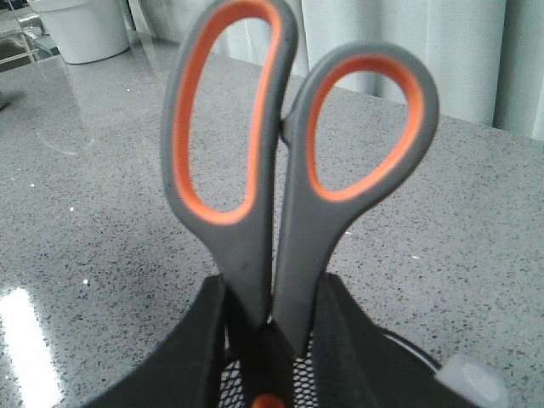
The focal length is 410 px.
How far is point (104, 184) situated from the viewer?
17.40 inches

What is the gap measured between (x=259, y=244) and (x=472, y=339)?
0.625ft

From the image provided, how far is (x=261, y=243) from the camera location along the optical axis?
102mm

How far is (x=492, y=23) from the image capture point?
0.384m

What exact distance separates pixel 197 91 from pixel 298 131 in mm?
571

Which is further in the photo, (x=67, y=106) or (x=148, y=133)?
(x=67, y=106)

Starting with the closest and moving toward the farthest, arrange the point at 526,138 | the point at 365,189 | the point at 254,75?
the point at 365,189
the point at 526,138
the point at 254,75

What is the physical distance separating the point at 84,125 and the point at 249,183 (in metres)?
0.562

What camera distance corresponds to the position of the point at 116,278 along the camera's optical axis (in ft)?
1.044

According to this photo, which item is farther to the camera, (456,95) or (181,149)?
(456,95)

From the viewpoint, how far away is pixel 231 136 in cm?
49.4

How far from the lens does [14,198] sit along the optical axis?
0.443 meters

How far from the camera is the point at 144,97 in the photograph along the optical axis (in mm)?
653

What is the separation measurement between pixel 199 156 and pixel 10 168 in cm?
23.7

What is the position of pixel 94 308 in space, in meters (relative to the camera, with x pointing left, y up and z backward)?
(0.127, -0.080, -0.295)

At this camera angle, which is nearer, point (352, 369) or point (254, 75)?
point (352, 369)

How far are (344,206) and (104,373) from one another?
21.8 cm

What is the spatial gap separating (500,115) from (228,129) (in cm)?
30.3

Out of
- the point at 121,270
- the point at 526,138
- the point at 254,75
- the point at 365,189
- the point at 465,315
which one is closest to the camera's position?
the point at 365,189

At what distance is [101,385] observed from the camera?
0.804 feet

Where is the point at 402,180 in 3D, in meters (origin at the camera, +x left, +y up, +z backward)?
(-0.031, 0.004, -0.101)

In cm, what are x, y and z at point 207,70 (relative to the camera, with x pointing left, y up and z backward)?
(11.6, 21.5, -71.9)

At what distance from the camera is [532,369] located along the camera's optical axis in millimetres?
219
